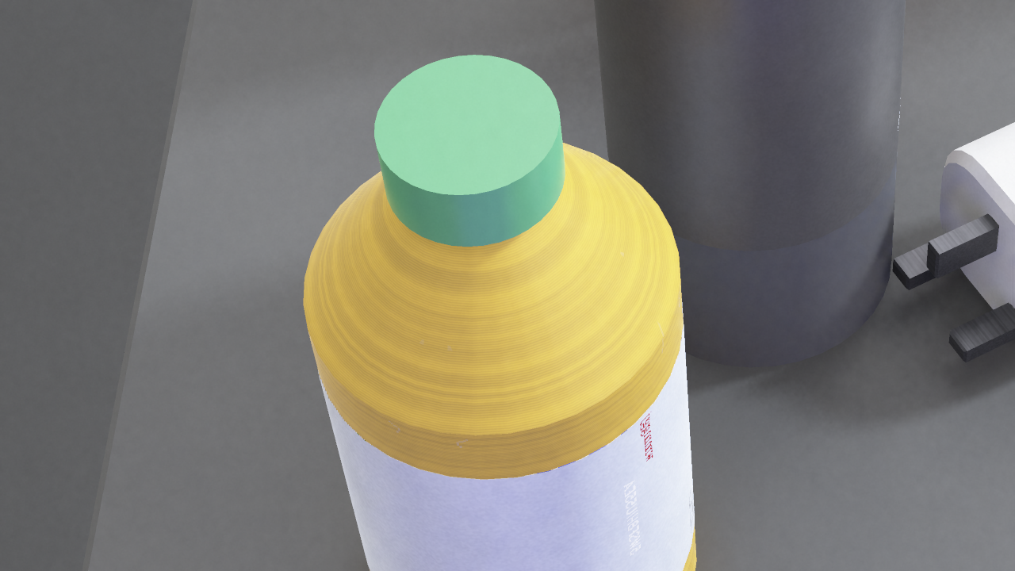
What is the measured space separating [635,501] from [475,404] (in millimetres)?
48

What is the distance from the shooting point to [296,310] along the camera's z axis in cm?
54.6

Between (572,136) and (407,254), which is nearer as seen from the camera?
(407,254)

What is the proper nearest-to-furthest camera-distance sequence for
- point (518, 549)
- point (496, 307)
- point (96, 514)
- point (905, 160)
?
point (496, 307) → point (518, 549) → point (96, 514) → point (905, 160)

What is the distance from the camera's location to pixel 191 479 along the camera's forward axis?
1.710ft

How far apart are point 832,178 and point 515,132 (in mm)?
107

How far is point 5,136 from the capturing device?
179.7cm

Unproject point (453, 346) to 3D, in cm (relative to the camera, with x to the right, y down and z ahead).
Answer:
(-0.9, 1.0, 40.5)

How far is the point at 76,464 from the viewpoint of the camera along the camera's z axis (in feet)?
5.290

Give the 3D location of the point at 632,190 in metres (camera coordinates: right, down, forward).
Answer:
(0.022, -0.017, 0.430)

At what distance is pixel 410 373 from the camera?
16.11 inches

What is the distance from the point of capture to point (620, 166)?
50.0 centimetres

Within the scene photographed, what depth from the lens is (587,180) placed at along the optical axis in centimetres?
41.6

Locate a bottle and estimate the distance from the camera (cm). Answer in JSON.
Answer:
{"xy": [503, 340], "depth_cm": 40.4}

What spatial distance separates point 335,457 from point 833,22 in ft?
0.482

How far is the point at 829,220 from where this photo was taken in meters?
0.492

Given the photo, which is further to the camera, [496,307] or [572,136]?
[572,136]
